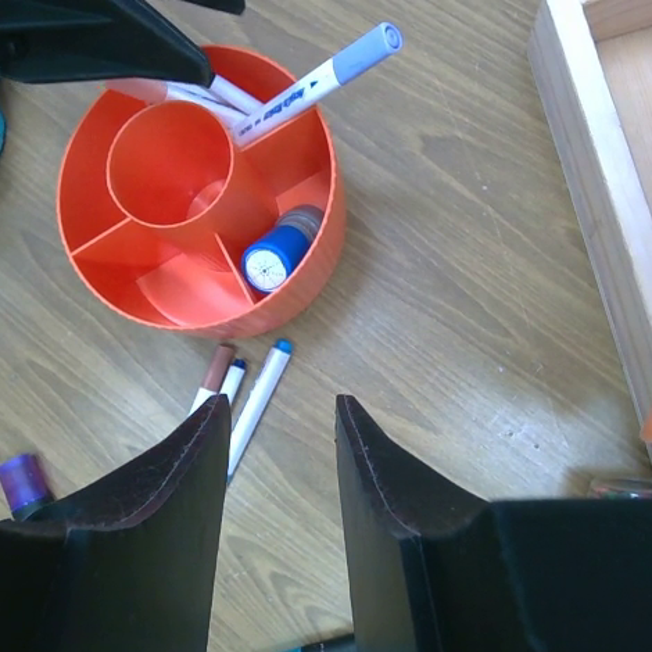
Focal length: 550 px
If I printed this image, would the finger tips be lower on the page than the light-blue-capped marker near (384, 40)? Yes
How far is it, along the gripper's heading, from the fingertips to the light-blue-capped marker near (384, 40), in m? Roughly 0.145 metres
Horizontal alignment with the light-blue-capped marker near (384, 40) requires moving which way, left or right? Right
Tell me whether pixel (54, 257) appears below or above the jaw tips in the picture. Above
